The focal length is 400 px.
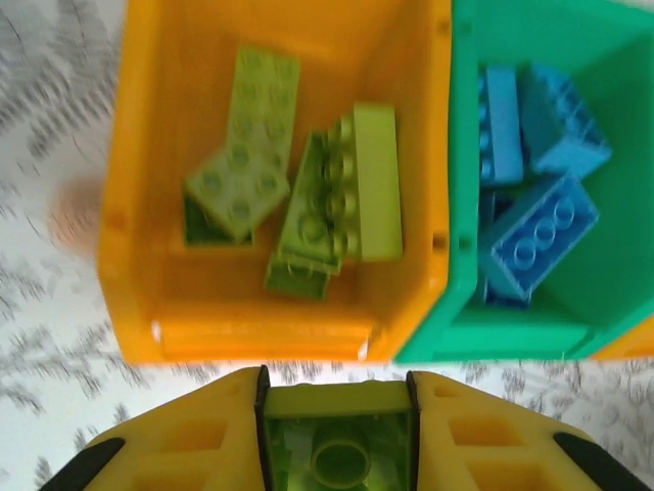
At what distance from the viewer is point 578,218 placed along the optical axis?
20.7 cm

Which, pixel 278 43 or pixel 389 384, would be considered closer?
pixel 389 384

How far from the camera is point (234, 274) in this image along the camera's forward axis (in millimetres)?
204

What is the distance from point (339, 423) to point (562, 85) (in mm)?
228

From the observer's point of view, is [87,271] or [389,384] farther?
[87,271]

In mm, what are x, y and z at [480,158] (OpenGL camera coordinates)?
(82, 48, -218)

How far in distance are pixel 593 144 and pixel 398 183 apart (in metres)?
0.114

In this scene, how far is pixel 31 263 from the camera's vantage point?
18.3 cm

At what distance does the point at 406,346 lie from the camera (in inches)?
7.18

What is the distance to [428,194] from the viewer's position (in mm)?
153

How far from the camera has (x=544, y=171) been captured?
20.9 cm

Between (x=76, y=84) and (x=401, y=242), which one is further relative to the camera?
(x=76, y=84)

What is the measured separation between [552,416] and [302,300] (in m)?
0.186

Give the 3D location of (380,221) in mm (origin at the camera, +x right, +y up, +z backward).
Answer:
(21, 10, -165)

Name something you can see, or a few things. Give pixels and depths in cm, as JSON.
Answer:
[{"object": "lime green brick", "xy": [337, 455], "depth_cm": 8.2}]

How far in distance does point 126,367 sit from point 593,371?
11.35 inches

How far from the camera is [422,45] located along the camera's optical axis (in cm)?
16.2

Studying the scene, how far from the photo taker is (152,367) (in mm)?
194
